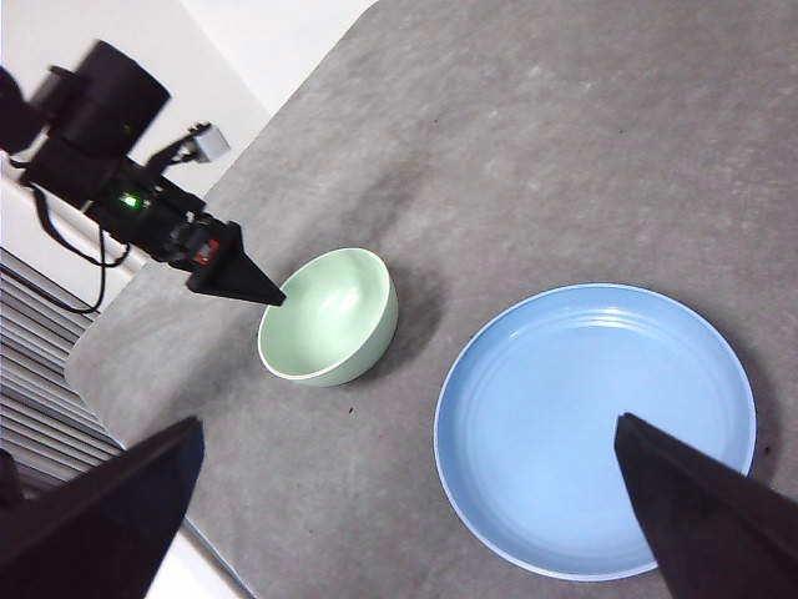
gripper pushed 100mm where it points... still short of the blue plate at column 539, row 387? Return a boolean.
true
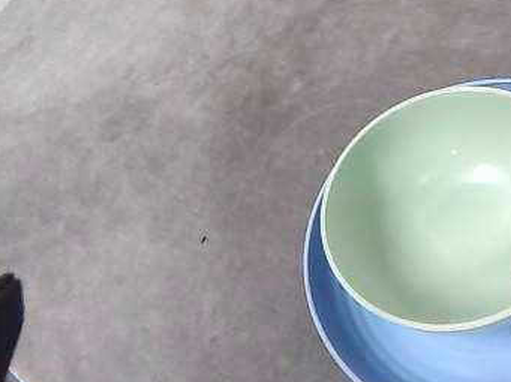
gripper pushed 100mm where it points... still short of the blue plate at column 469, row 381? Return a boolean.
true
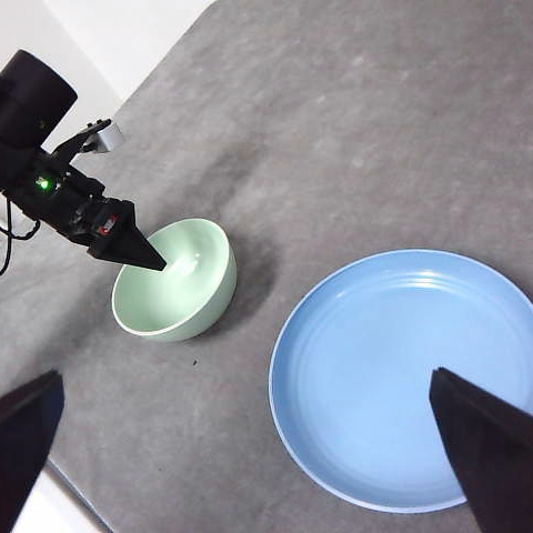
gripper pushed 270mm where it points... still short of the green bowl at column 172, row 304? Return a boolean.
true
